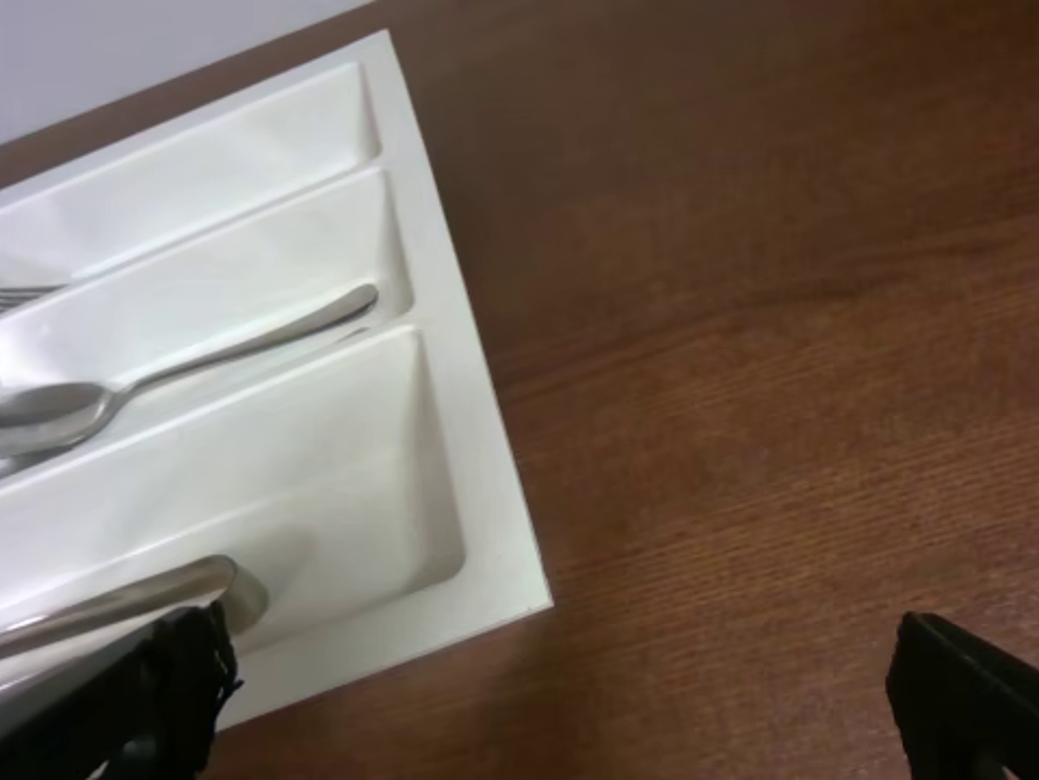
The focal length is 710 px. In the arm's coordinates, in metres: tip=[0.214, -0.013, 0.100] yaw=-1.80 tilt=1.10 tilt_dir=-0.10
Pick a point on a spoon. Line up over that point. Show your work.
Spoon: pixel (44, 419)
Where the gripper would land: (657, 777)
Gap right in the image ≈ -0.257 m
Gap up in the image ≈ 0.144 m
Image right, in the arm's axes = (cos(yaw), sin(yaw)) = (cos(-1.80), sin(-1.80)) = (-0.227, -0.974)
Image up, in the arm's axes = (-sin(yaw), cos(yaw)) = (0.974, -0.227)
Move = gap right × image right + gap up × image up = -0.257 × (-0.227, -0.974) + 0.144 × (0.974, -0.227) = (0.199, 0.218) m
Target = tip + move = (0.214, -0.013) + (0.199, 0.218) = (0.413, 0.205) m
Length of the move = √(0.199² + 0.218²) = 0.295 m
Lined up before moving (within 0.02 m)? 0.295 ≥ 0.02, so no
